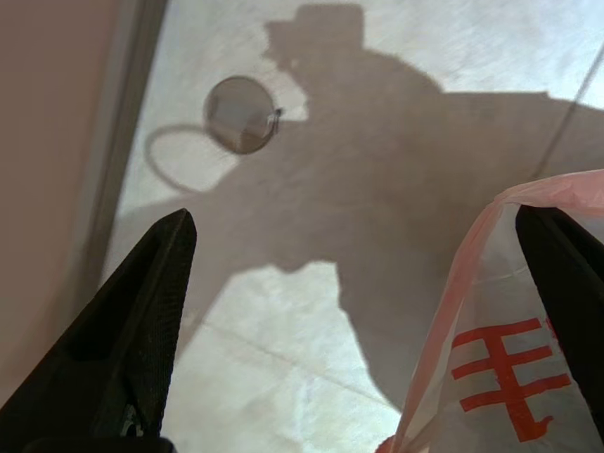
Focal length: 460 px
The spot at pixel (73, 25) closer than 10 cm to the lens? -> no
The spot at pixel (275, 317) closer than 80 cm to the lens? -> yes
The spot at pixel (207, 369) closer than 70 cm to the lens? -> yes
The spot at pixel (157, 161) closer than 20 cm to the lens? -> no
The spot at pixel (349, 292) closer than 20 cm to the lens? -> no
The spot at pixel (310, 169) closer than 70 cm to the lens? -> yes
